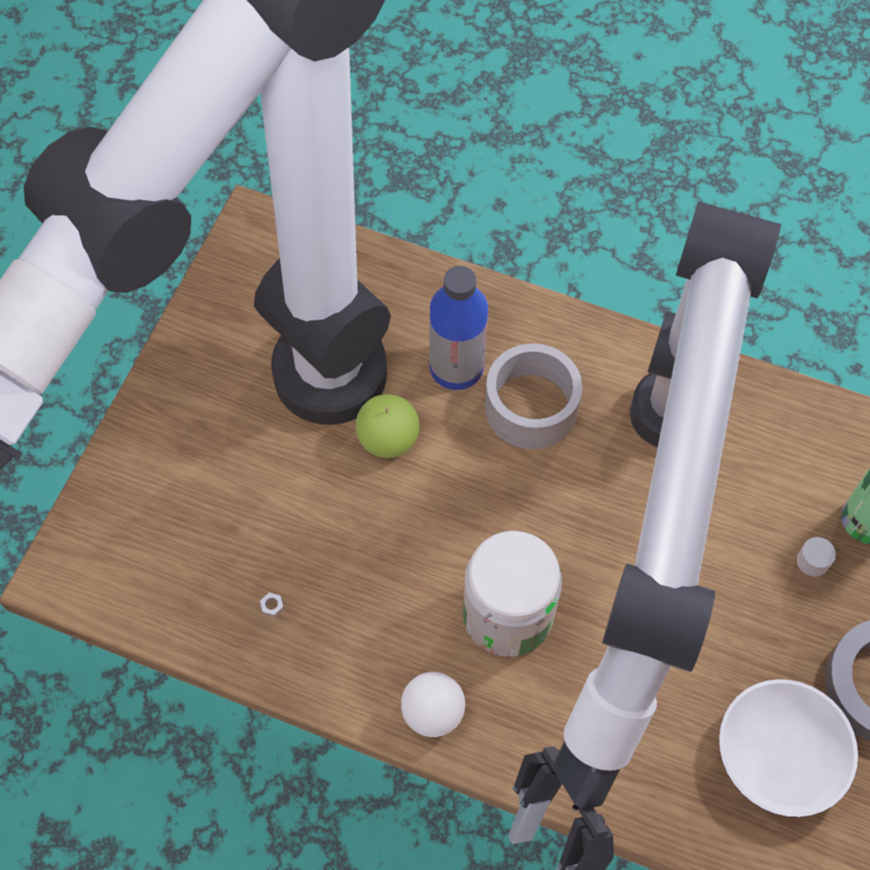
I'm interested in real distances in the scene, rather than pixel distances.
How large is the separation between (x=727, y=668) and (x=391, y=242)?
0.568 m

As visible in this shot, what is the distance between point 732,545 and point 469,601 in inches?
11.20

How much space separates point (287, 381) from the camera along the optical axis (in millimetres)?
1353

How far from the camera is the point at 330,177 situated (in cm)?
106.3

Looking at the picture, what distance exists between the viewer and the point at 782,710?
4.053 feet

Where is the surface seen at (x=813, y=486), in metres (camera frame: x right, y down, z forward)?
(0.372, 0.051, 1.343)

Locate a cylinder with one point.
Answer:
(816, 557)

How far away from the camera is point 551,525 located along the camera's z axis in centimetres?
132.3

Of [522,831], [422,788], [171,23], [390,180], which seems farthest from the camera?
[171,23]

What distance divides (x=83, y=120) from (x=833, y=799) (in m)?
2.087

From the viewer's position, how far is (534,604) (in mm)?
1170

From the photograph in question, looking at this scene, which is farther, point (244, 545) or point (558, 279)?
point (558, 279)

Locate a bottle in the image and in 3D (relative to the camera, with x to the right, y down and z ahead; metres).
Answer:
(458, 331), at (0.022, -0.098, 1.287)

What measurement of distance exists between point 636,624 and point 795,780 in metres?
0.373

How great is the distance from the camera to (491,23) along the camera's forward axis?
2.841 meters

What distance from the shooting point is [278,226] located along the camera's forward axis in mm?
1141

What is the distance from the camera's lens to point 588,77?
2.778 meters

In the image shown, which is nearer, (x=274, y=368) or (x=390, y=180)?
(x=274, y=368)

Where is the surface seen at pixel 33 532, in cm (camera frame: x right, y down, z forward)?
(-68.3, 16.6, 232.4)
